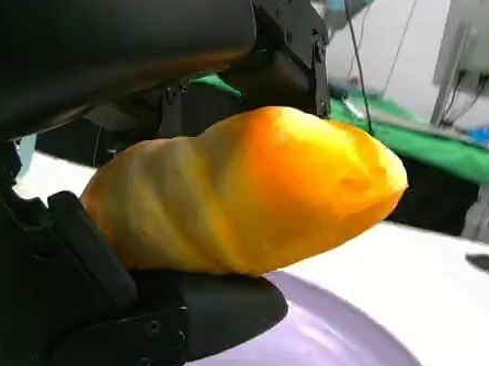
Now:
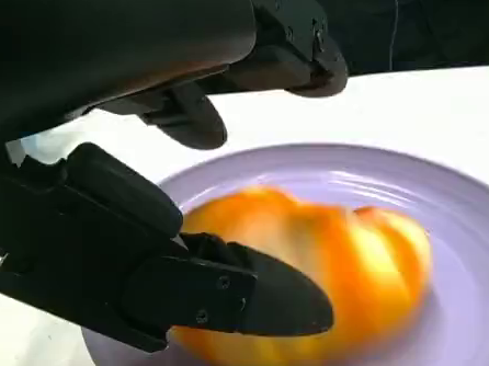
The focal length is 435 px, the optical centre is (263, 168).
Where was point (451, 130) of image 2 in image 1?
[381, 284]
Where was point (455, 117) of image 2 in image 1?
[386, 272]
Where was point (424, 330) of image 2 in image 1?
out of view
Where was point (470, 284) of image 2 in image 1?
out of view
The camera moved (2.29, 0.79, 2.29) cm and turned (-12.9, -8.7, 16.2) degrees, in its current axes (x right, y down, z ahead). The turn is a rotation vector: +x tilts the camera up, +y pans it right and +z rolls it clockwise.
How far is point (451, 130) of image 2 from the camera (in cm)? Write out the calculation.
In image 1: (381, 284)
Lens distortion: small
Without the rotation = (381, 284) rotated by (12.9, 8.7, -16.2) degrees = (466, 140)
Shift in x = 466 - 451 = 15 px
Pixels from centre = 466 - 263 = 203 px
Depth = (focal length * move right - pixels from centre * move ahead) / shift = (435 * 2.29 - 203 * 2.29) / 15 = (996.15 - 464.87) / 15 = 531.28 / 15 = 35.4 cm
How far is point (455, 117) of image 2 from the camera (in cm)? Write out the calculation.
In image 1: (386, 272)
Lens distortion: small
Without the rotation = (386, 272) rotated by (12.9, 8.7, -16.2) degrees = (469, 127)
Shift in x = 469 - 455 = 14 px
Pixels from centre = 469 - 263 = 206 px
Depth = (focal length * move right - pixels from centre * move ahead) / shift = (435 * 2.29 - 206 * 2.29) / 14 = (996.15 - 471.74) / 14 = 524.41 / 14 = 37.5 cm
